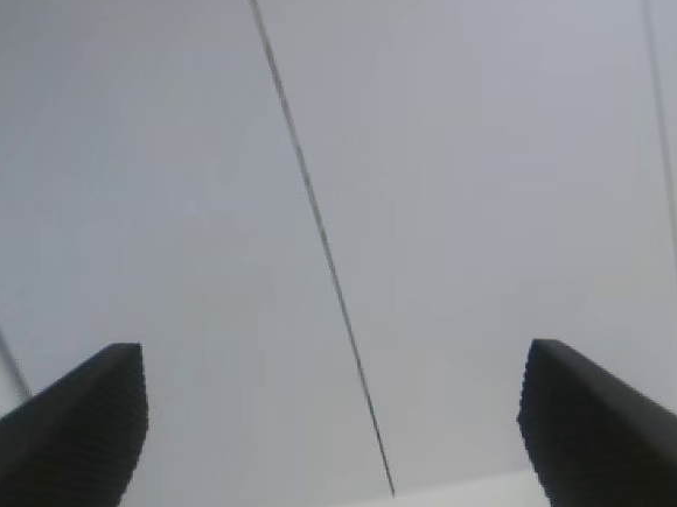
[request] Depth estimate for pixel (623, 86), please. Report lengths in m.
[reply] 0.500
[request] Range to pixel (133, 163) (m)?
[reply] 0.507
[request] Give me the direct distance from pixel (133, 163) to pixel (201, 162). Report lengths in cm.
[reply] 5.6
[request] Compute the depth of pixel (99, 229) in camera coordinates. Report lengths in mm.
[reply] 525
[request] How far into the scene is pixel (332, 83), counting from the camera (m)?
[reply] 0.489
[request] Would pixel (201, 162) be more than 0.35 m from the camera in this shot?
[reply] Yes
